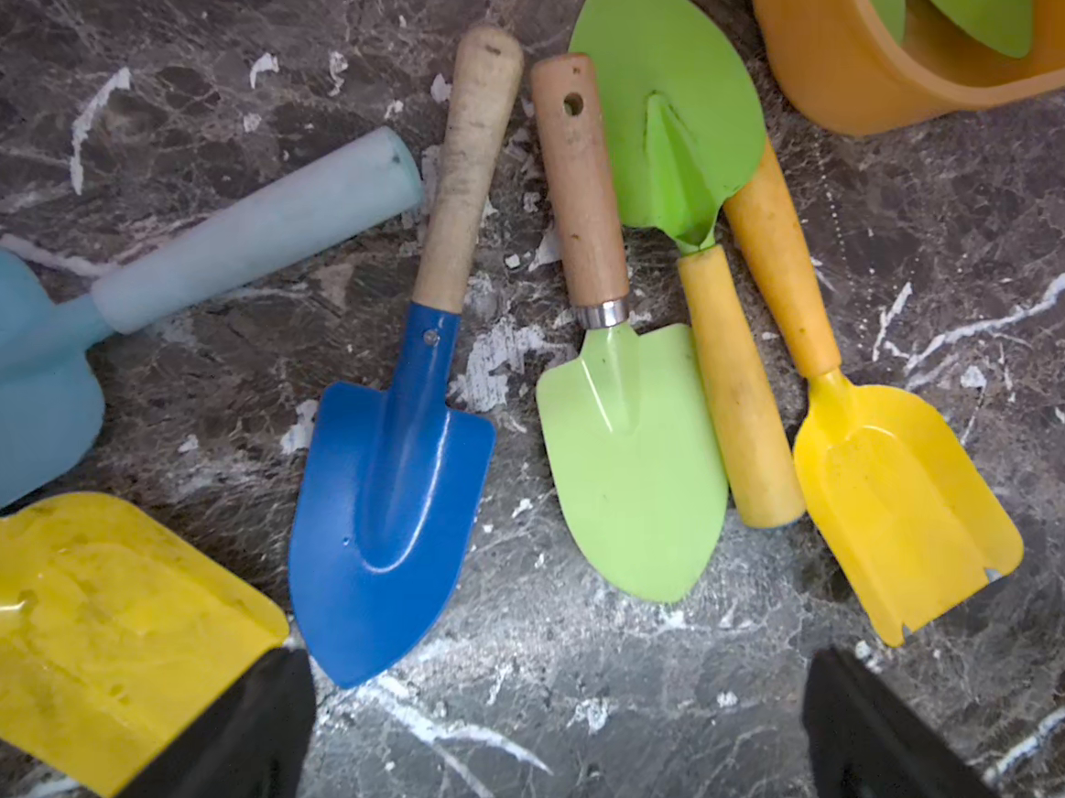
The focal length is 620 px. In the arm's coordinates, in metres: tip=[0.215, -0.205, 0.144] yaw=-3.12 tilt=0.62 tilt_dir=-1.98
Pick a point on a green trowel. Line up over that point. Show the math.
Green trowel: pixel (635, 458)
Spot straight below the gripper: (453, 519)
Error right in the image ≈ 0.066 m
Error up in the image ≈ 0.019 m
Image right, in the arm's axes = (cos(yaw), sin(yaw)) = (cos(-3.12), sin(-3.12)) = (-1.000, -0.022)
Image up, in the arm's axes = (-sin(yaw), cos(yaw)) = (0.022, -1.000)
Move = error right * image right + error up * image up = 0.066 * (-1.000, -0.022) + 0.019 * (0.022, -1.000) = (-0.066, -0.020) m
Target = tip + move = (0.215, -0.205) + (-0.066, -0.020) = (0.149, -0.225) m
Length of the move = sqrt((-0.066)^2 + (-0.020)^2) = 0.069 m
Already lined up (within 0.02 m)? 0.069 >= 0.02, so no
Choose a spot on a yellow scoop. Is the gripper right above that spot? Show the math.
Yellow scoop: pixel (97, 634)
Spot straight below the gripper: (453, 519)
Error right in the image ≈ -0.110 m
Error up in the image ≈ -0.029 m
Image right, in the arm's axes = (cos(yaw), sin(yaw)) = (cos(-3.12), sin(-3.12)) = (-1.000, -0.022)
Image up, in the arm's axes = (-sin(yaw), cos(yaw)) = (0.022, -1.000)
Move = error right * image right + error up * image up = -0.110 * (-1.000, -0.022) + (-0.029) * (0.022, -1.000) = (0.109, 0.031) m
Target = tip + move = (0.215, -0.205) + (0.109, 0.031) = (0.324, -0.174) m
Length of the move = sqrt(0.109^2 + 0.031^2) = 0.113 m
Lined up (within 0.02 m)? 0.113 >= 0.02, so no
